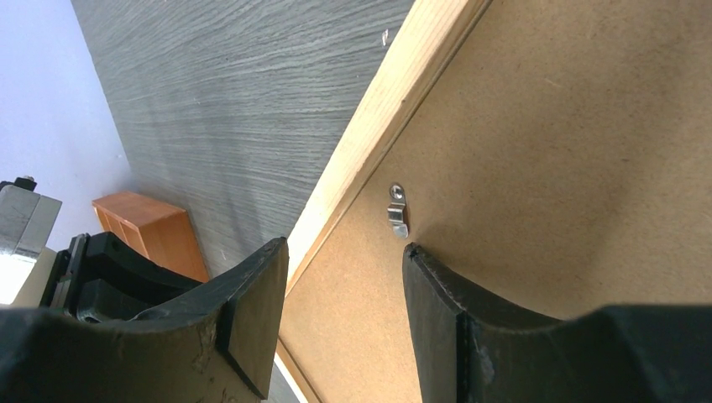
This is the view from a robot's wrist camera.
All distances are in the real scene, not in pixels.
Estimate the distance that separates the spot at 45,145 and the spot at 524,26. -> Around 609 mm.
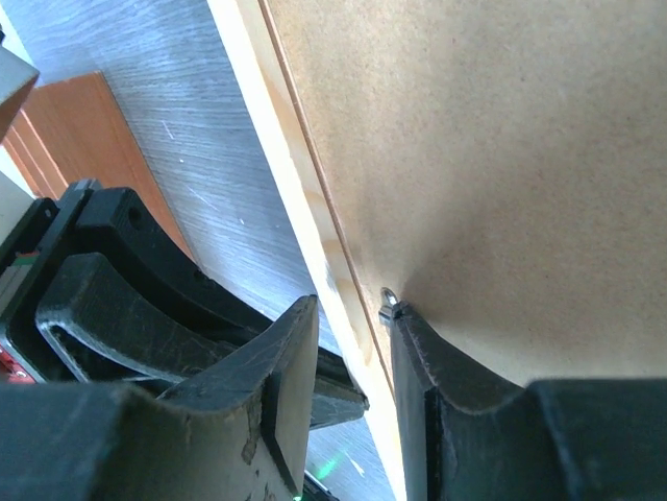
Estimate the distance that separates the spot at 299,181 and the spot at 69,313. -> Around 71 mm.
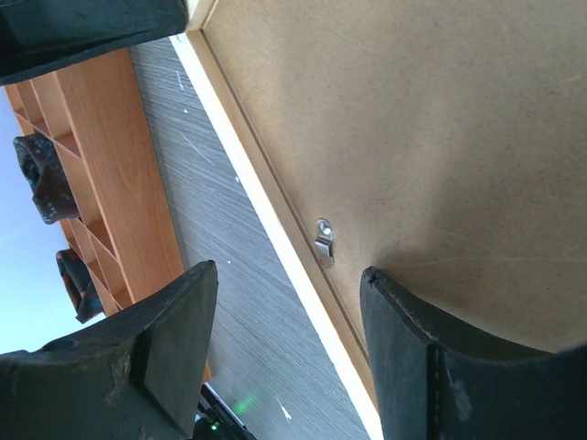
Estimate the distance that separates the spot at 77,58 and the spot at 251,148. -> Around 73 mm.
